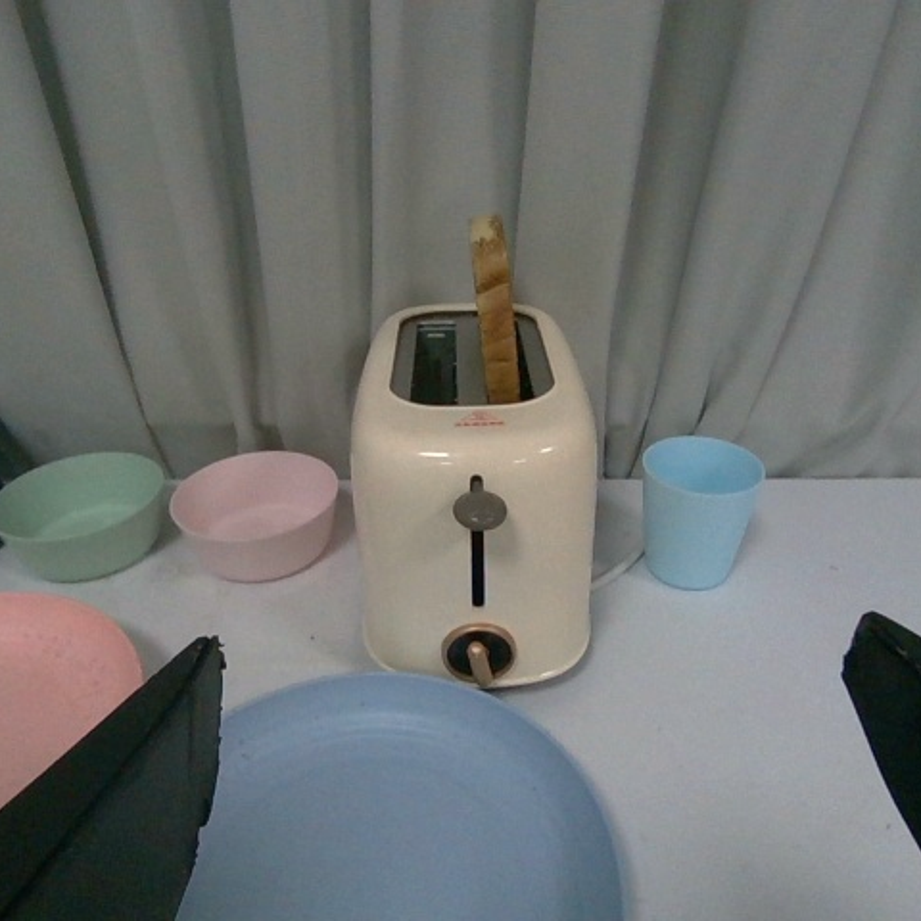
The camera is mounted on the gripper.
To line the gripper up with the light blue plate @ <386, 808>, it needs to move 0.04 meters left.
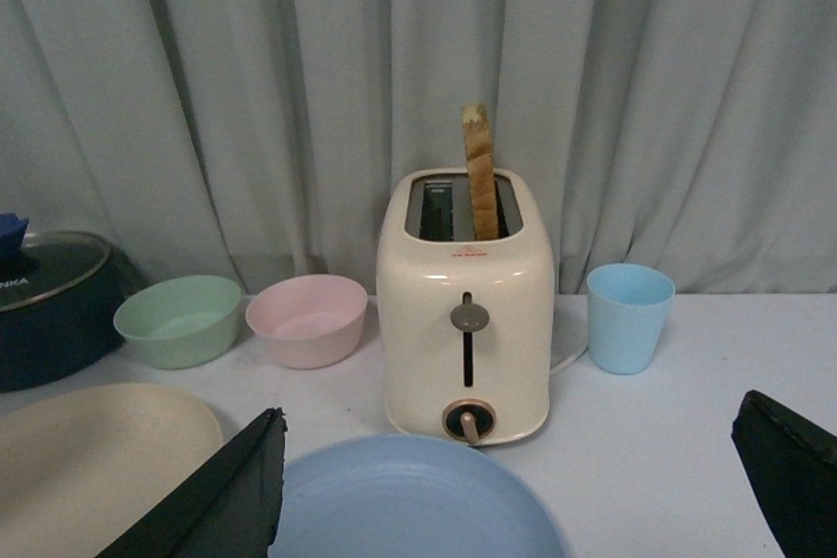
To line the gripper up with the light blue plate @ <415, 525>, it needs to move 0.03 meters left.
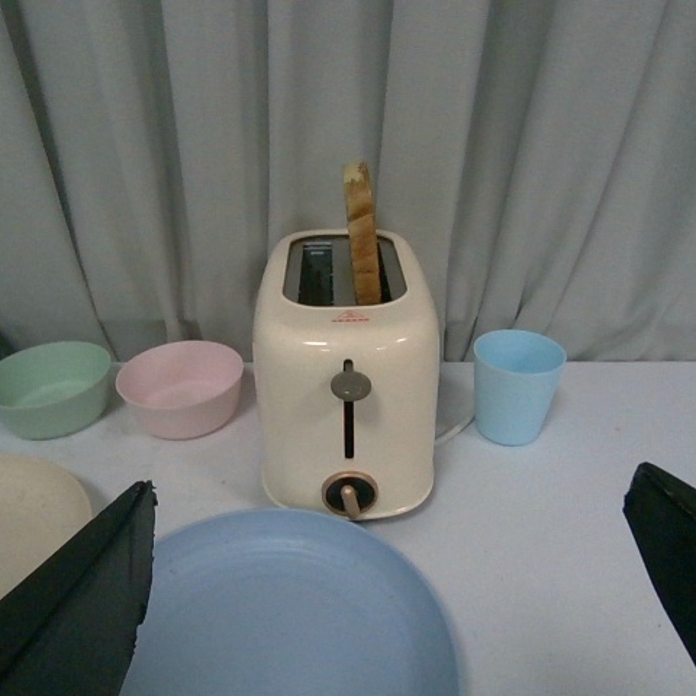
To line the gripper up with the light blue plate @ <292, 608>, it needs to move 0.03 meters left.
